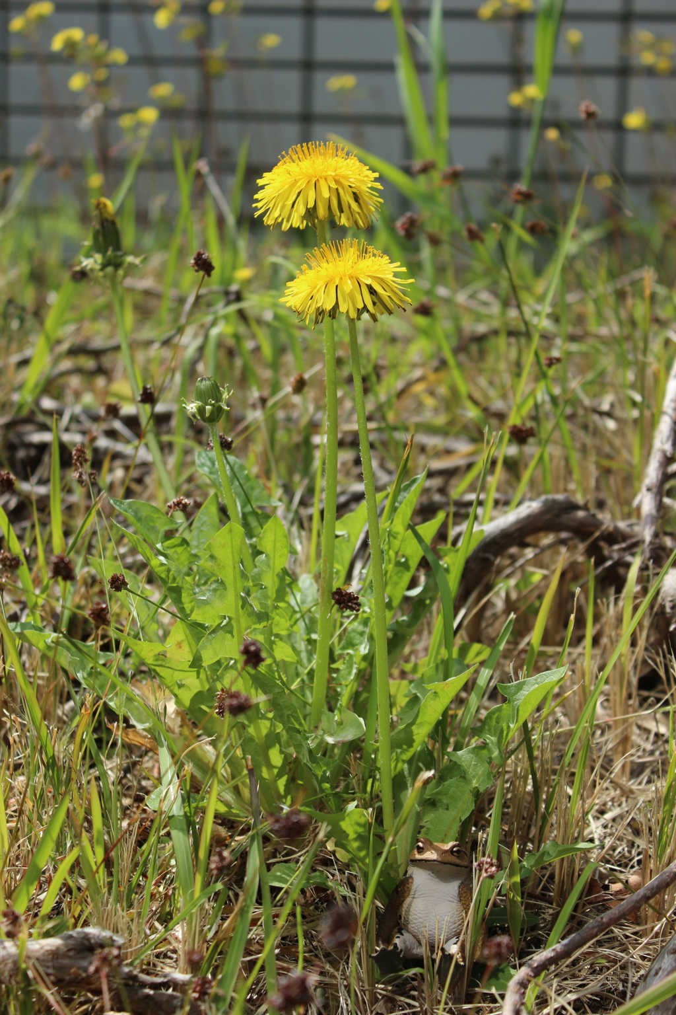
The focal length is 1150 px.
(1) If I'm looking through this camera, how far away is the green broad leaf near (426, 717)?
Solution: I'd say 36.5 cm.
